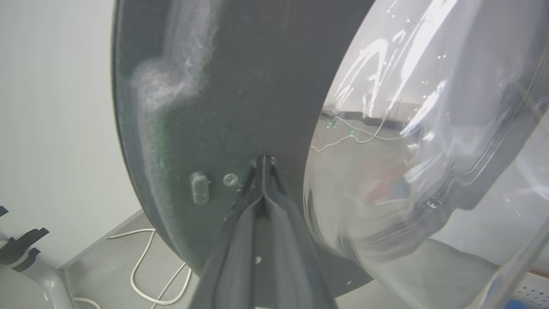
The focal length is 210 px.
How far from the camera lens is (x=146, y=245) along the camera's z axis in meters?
0.71

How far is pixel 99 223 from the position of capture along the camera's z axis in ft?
2.12

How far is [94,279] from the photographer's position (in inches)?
24.27

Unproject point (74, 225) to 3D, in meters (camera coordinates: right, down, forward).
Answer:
(-0.572, 0.221, 0.583)

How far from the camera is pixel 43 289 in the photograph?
0.47m

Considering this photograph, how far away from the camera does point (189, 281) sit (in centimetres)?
59.4

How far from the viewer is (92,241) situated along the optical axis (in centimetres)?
64.7

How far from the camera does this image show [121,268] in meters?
0.64

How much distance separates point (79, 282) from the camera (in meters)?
0.61

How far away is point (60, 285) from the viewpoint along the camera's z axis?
514mm
